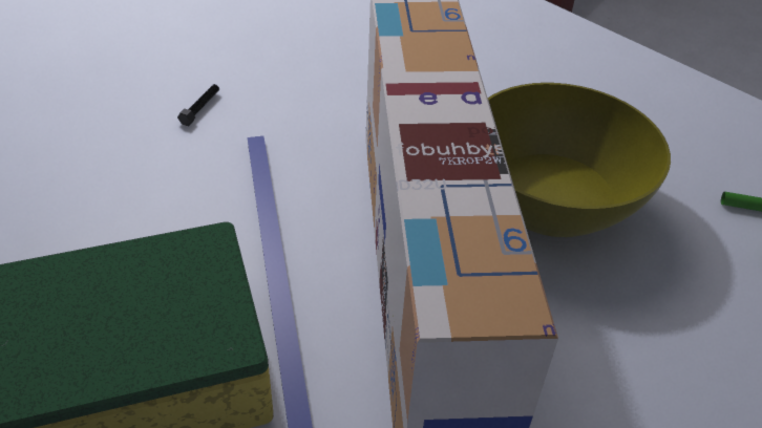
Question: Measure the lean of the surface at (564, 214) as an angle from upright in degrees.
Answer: 12

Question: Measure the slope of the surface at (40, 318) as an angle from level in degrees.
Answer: 0

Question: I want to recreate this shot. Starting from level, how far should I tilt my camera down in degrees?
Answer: 44

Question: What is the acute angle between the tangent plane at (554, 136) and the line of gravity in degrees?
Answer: 34

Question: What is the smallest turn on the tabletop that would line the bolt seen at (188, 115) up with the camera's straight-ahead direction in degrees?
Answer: 20

